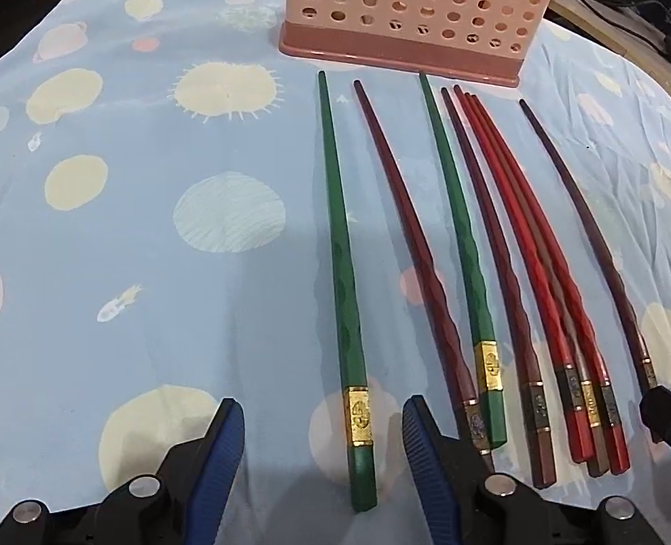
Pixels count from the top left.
[INFO] the spot at pixel (208, 134) camera depth: 20 centimetres
[INFO] measured depth of the spot at pixel (53, 466): 10 centimetres
[INFO] closer one (the spot at pixel (535, 426), the spot at pixel (666, 178)): the spot at pixel (535, 426)
[INFO] estimated depth of the spot at pixel (256, 123): 21 centimetres
